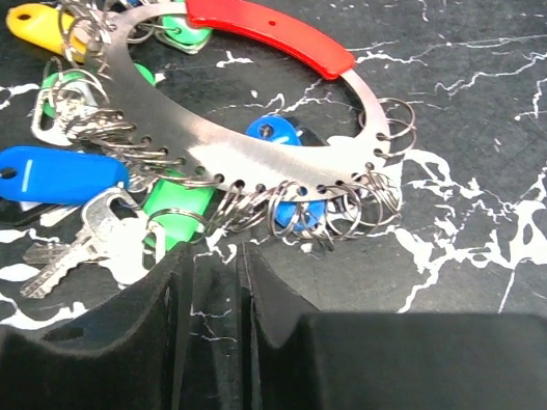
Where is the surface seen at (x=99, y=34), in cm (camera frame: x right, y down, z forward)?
(-7.5, -7.3, 18.6)

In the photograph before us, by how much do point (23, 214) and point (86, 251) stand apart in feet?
0.10

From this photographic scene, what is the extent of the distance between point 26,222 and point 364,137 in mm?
140

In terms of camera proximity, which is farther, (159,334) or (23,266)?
(23,266)

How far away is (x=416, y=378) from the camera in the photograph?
1.26 inches

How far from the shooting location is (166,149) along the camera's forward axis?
17.3 cm

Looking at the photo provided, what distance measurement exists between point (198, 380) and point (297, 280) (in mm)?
51

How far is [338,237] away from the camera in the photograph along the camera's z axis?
18.4 cm

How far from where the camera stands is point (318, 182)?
178 mm

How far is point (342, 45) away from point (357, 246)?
9.8 cm

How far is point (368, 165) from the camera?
7.43 inches

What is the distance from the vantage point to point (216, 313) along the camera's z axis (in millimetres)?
167

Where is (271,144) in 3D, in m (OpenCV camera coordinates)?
(-0.001, -0.024, 0.179)

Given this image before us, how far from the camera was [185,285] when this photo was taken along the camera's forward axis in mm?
148

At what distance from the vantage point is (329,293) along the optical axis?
0.18 meters

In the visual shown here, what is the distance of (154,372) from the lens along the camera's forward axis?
0.09 m

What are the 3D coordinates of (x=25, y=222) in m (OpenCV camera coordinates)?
(-0.096, 0.007, 0.166)

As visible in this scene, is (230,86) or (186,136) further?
(230,86)

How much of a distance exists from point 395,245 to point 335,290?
32mm

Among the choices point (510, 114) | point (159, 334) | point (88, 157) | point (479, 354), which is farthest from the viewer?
point (510, 114)

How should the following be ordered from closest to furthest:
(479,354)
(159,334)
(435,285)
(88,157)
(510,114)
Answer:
(479,354) < (159,334) < (88,157) < (435,285) < (510,114)

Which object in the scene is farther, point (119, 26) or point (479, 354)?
point (119, 26)
